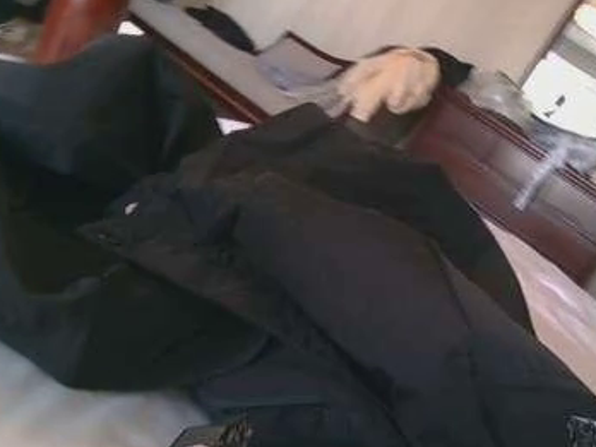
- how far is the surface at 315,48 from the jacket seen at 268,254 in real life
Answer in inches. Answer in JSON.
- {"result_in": 159.5}
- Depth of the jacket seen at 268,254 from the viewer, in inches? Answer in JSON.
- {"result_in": 15.8}
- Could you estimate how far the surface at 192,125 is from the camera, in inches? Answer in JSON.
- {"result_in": 21.5}
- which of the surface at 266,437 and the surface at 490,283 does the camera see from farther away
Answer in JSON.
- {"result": "surface at 490,283"}
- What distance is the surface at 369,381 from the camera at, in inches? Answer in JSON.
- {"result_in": 14.7}
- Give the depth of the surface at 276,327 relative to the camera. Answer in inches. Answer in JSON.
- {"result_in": 15.1}
